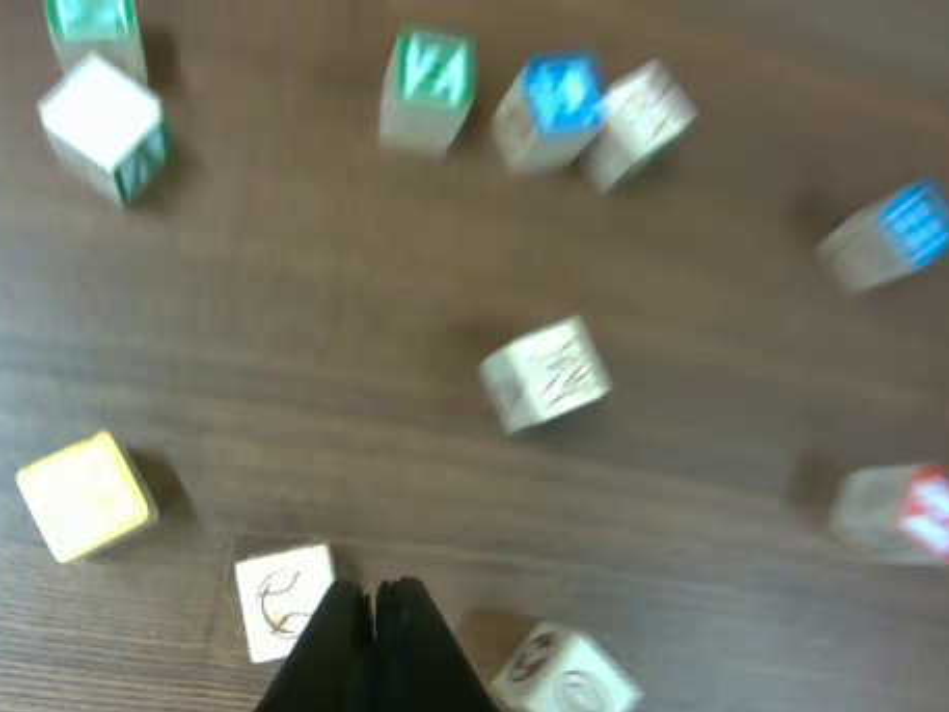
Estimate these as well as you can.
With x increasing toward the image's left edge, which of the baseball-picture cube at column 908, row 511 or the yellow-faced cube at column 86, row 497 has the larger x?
the yellow-faced cube
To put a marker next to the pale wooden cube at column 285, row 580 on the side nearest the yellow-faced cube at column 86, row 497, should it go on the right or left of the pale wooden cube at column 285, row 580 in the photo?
left
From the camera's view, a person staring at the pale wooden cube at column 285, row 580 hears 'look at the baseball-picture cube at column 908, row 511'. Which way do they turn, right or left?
right
